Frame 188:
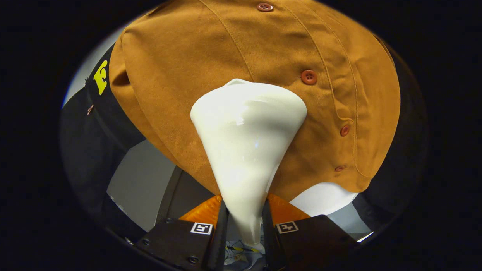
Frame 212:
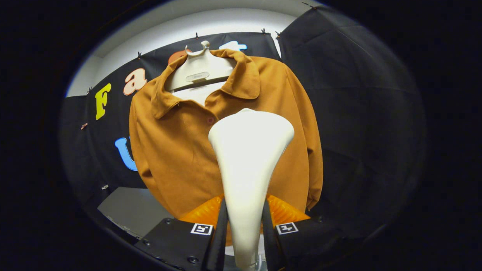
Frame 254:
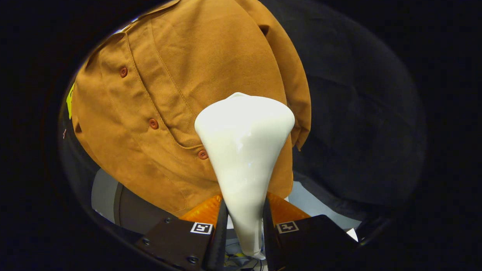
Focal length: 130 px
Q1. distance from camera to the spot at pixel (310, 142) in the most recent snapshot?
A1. 62.9cm

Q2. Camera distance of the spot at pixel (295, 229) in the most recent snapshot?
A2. 5.1cm

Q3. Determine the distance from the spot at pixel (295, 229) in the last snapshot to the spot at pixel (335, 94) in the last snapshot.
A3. 55.3cm

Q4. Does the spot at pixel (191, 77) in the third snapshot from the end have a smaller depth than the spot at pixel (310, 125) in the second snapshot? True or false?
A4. true

